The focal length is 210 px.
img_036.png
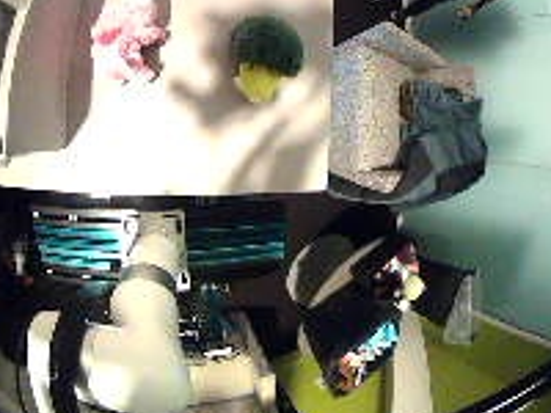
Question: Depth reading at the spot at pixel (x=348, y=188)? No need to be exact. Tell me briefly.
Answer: Around 1.03 meters.

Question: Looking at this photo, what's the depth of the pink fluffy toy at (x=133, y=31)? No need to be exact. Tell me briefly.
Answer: That's 0.19 meters.

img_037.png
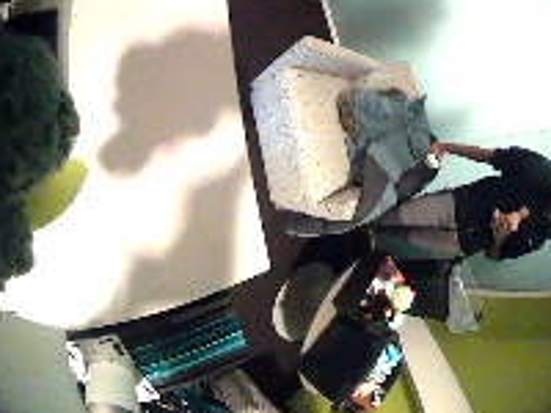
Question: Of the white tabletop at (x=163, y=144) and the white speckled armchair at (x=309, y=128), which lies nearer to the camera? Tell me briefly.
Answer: the white tabletop

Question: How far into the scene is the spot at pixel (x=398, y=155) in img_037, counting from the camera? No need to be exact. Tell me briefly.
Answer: Roughly 0.97 meters.

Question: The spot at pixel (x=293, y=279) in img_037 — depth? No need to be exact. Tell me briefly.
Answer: It's about 1.41 meters away.

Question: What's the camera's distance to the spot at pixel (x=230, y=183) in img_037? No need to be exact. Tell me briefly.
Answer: I'd estimate 0.36 meters.

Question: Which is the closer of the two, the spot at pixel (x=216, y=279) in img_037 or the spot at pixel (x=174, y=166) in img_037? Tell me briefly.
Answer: That's the spot at pixel (x=174, y=166) in img_037.

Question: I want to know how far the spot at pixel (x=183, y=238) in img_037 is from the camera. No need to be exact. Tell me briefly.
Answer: It's 0.32 meters away.

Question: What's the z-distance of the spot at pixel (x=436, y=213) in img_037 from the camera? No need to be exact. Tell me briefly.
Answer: 0.92 meters, roughly.

